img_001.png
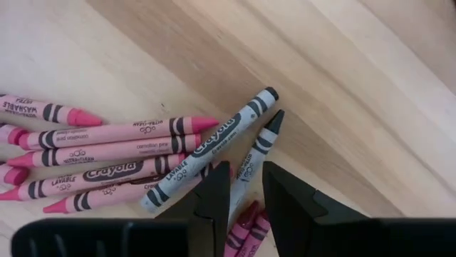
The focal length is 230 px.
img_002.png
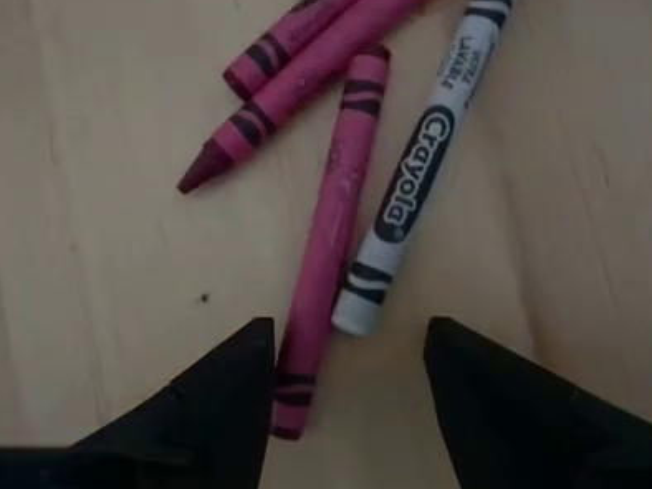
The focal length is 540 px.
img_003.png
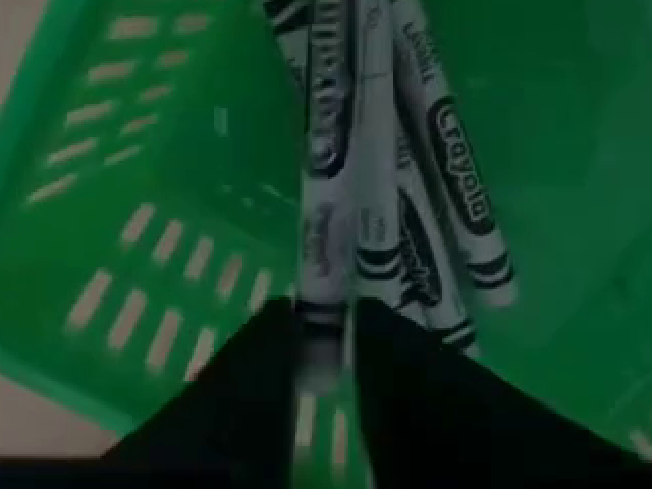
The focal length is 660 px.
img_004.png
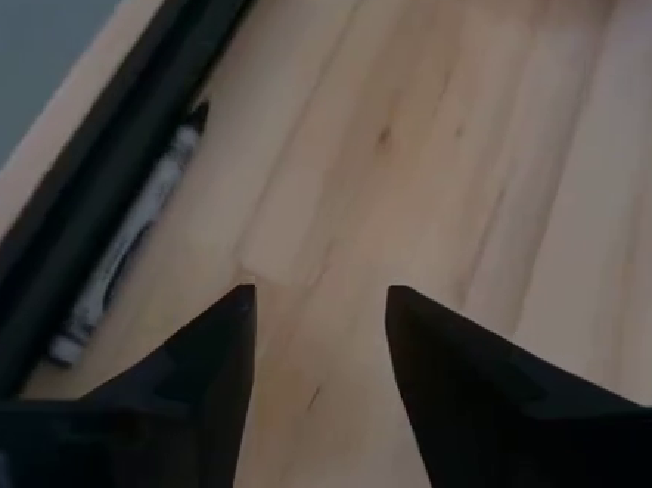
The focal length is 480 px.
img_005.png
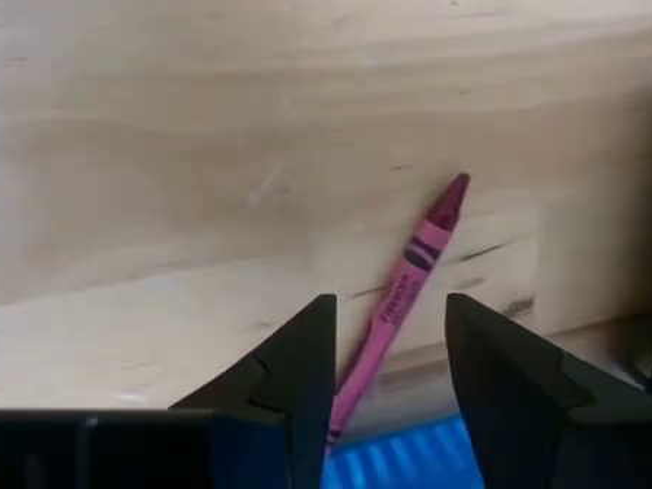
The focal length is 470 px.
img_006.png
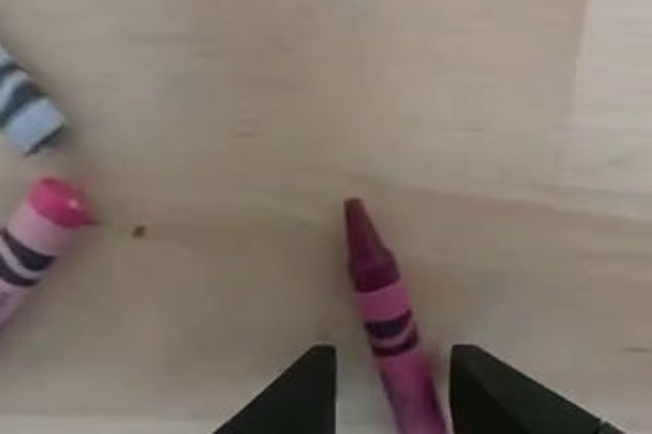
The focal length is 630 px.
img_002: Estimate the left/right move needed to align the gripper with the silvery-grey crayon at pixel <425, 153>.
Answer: Right: 0.012 m
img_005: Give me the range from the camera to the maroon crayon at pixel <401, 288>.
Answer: 0.127 m
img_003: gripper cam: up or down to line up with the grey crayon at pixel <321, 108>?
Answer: Up
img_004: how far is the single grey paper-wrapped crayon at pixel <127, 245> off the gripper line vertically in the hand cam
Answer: Up: 0.004 m
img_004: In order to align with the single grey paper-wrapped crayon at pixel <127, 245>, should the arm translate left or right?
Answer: Left
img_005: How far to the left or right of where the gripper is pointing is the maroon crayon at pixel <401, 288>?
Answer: Right: 0.003 m
